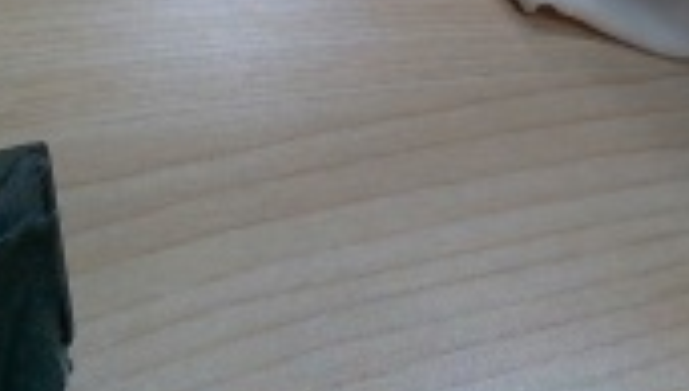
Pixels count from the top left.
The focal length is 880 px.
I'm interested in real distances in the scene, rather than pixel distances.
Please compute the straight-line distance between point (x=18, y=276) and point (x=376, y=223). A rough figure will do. 0.08m
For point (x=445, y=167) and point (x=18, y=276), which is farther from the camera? Point (x=445, y=167)
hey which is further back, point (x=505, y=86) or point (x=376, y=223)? Point (x=505, y=86)
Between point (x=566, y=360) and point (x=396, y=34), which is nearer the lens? Point (x=566, y=360)
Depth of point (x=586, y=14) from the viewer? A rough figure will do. 0.19m
